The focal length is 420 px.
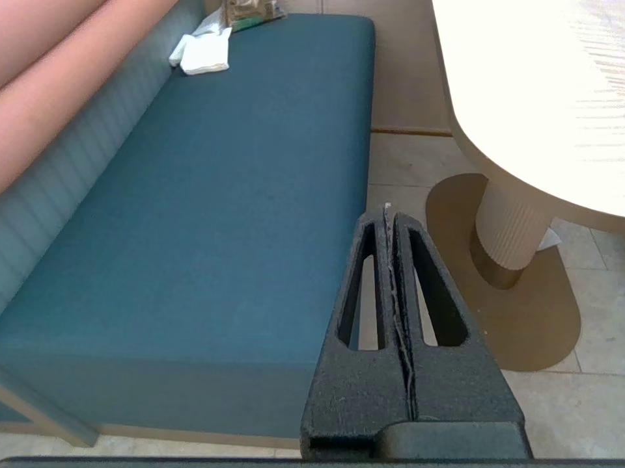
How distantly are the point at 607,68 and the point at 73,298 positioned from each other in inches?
30.30

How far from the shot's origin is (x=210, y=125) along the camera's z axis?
3.022ft

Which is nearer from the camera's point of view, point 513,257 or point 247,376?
point 247,376

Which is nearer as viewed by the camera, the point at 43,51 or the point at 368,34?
the point at 43,51

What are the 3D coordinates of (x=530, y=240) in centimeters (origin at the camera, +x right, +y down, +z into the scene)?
(54.0, 1.5, 100.6)

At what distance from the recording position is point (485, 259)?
1132 millimetres

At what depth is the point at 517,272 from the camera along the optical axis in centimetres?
109.9

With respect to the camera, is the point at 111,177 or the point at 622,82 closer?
the point at 622,82

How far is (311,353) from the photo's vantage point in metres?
0.552

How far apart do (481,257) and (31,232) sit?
101.4cm

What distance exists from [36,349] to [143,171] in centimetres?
36.2

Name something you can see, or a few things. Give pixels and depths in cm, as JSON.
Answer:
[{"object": "table", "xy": [580, 117], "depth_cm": 41.6}]

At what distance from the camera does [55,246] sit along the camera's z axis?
27.66 inches

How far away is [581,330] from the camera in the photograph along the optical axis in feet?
3.564

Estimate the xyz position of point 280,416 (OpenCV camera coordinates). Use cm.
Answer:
(-5.1, 29.8, 69.0)

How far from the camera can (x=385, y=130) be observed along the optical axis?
169.8 cm

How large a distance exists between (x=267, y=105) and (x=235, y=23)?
0.462 m

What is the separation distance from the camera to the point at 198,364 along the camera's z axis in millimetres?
563
